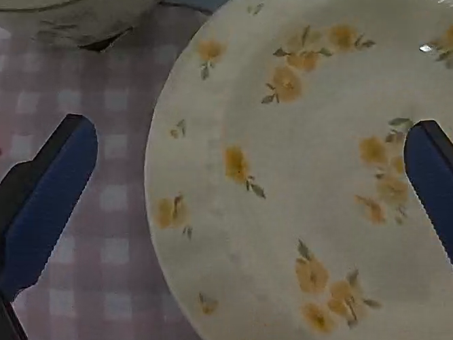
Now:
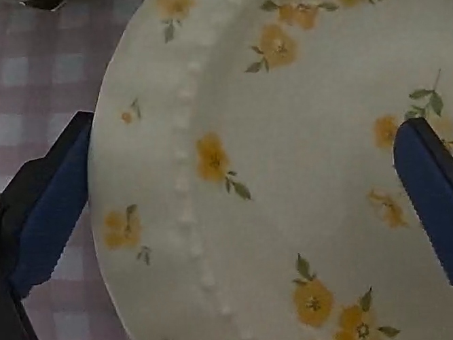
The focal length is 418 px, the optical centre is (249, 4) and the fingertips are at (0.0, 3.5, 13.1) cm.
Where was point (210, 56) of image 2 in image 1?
[235, 89]
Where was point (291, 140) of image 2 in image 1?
[295, 154]
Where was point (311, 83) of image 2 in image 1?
[312, 111]
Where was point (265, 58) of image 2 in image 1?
[276, 92]
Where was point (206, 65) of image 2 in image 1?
[232, 96]
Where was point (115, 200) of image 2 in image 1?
[167, 191]
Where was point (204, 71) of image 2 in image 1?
[231, 100]
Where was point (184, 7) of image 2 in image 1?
[216, 54]
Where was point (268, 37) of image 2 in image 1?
[279, 76]
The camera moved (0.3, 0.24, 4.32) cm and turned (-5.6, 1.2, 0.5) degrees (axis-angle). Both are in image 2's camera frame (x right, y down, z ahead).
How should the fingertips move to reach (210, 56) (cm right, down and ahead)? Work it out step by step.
Match in image 1: (235, 89)
Lens distortion: small
With the camera's turn undone = (235, 89) rotated by (5.6, -1.2, -0.5) degrees = (227, 47)
Shift in x = 227 - 210 = 17 px
Pixels from centre = 227 - 249 = -22 px
Depth = (focal length × move right - pixels from centre × move ahead) / shift = (418 × 0.3 - (-22) × 4.32) / 17 = (125.4 - (-95.04)) / 17 = 220.44 / 17 = 13.0 cm
Right of the camera = (x - centre x) × depth / focal length = (210 - 249) × 13.0 / 418 = -1.2 cm
Down from the camera = (y - centre y) × depth / focal length = (56 - 4) × 13.0 / 418 = 1.6 cm
Offset = (right, down, depth) - fingertips = (-1.2, 1.6, 13.0) - (0.0, 3.5, 13.1) = (-1.2, -1.9, -0.1) cm
Between the fingers? no
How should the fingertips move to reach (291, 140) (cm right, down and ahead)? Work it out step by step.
Match in image 1: (295, 154)
Lens distortion: too large to triangulate
Estimated depth ≈ 12.6 cm
Right of the camera ≈ 1.3 cm
Down from the camera ≈ 4.3 cm
Offset = (right, down, depth) - fingertips = (1.3, 4.3, 12.6) - (0.0, 3.5, 13.1) = (1.3, 0.8, -0.5) cm
Between the fingers? yes
